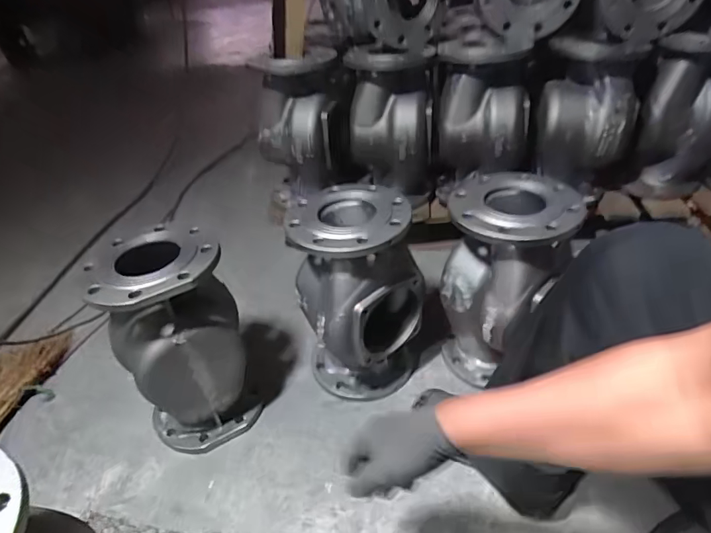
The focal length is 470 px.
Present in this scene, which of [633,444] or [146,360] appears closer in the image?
[633,444]

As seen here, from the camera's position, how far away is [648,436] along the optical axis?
338 millimetres

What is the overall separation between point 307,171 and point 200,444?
26.94 inches

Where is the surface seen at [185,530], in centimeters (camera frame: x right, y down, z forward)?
(-27.4, 42.4, 75.4)

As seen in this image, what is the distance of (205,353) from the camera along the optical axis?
0.771 m

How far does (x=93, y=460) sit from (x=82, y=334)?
14.37 inches

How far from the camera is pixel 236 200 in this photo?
1945 millimetres

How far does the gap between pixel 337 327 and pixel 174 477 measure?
1.319 ft

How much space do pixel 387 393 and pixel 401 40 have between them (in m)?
0.779

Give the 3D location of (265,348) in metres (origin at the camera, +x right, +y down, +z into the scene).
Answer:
(-0.204, 0.188, 1.070)

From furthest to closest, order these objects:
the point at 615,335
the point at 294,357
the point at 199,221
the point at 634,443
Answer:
the point at 199,221 > the point at 294,357 > the point at 615,335 > the point at 634,443

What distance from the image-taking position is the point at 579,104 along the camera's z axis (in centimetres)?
114.3

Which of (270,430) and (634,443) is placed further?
(270,430)

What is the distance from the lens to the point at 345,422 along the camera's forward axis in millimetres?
896

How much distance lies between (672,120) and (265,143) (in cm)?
96.6

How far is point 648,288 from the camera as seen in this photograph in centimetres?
42.5

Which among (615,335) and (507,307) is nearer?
(615,335)

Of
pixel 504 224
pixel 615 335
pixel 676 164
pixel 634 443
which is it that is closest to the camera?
pixel 634 443

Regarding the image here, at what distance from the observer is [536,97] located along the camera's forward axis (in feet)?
3.749

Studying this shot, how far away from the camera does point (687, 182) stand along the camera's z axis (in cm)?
118.8

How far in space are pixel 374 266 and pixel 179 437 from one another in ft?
1.608

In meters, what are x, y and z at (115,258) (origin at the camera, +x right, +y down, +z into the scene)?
(-0.382, -0.012, 0.748)

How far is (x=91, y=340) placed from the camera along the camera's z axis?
1.125 m
